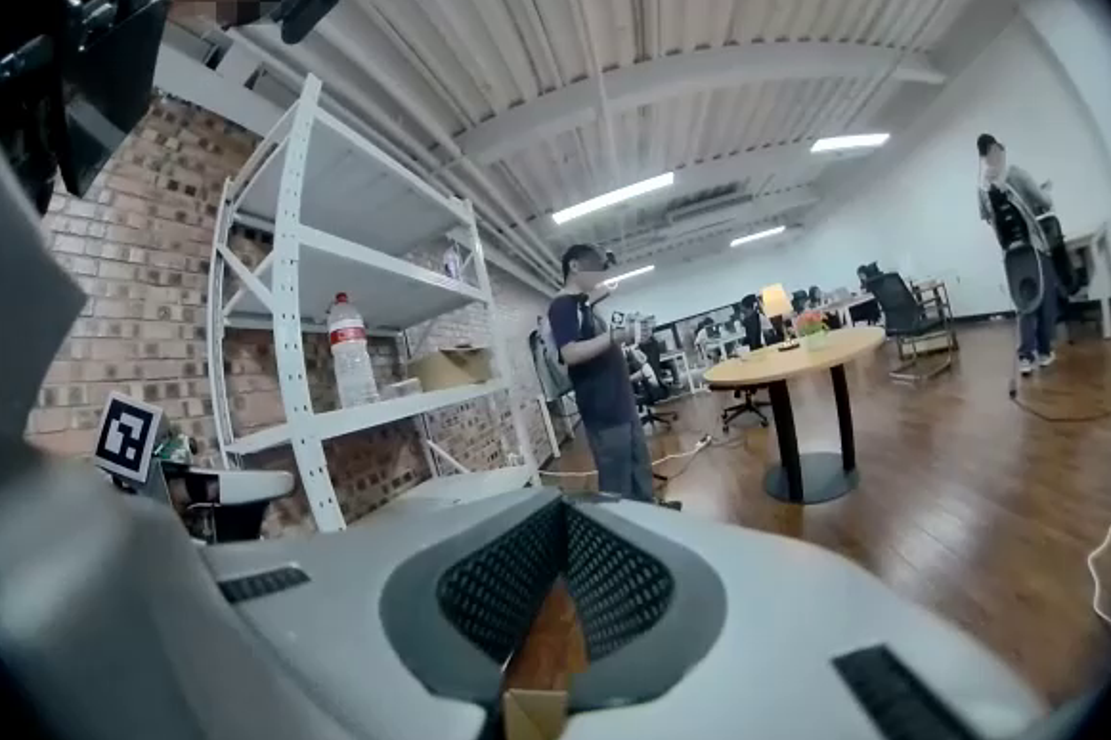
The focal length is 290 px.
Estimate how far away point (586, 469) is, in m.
2.609
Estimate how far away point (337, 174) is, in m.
0.793
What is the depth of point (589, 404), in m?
1.234
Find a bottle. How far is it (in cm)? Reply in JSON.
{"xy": [350, 350], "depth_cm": 66.1}
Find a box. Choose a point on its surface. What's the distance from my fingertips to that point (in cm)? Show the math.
Where the fingertips would meet: at (543, 481), depth ≈ 10.7 cm
Box: at (448, 368), depth ≈ 95.1 cm
Forward = object depth - fingertip depth = 95.1 - 10.7 = 84.4 cm
Right of the fingertips ≈ -38.0 cm
Down from the fingertips ≈ 2.4 cm
Straight-line distance = √(forward² + right² + down²) = √(84.4² + (-38.0)² + 2.4²) = 92.6 cm
